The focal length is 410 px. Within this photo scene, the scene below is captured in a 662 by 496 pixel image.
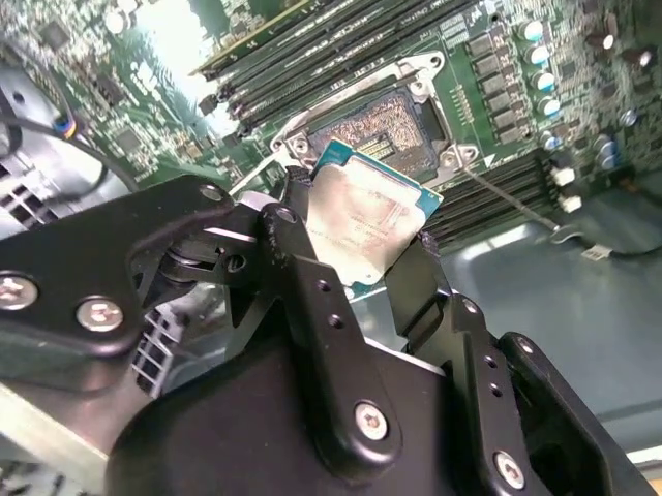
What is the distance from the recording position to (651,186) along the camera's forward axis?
231 mm

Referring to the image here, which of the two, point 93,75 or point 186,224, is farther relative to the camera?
point 93,75

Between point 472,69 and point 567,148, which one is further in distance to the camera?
point 567,148

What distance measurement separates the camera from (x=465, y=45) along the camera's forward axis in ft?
0.661

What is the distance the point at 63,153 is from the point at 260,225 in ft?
0.696

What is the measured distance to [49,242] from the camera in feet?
0.218

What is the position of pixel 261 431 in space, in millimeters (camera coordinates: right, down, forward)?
(-10, 27, 60)

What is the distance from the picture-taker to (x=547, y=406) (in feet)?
0.316

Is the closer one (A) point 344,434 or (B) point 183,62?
(A) point 344,434

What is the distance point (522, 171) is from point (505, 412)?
193 mm

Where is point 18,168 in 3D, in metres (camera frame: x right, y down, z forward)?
(-0.197, -0.049, 0.257)

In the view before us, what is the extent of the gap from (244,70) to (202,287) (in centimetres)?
17.6

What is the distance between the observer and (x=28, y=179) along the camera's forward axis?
0.855ft

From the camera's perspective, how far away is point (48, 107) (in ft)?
0.777

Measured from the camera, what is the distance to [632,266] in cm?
20.7

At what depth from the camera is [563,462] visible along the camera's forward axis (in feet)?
0.286

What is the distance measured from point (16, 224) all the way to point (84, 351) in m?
0.244

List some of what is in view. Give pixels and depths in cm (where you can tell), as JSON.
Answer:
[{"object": "thin wire locking lever", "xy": [512, 203]}, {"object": "cpu", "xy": [367, 221], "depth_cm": 14.4}]
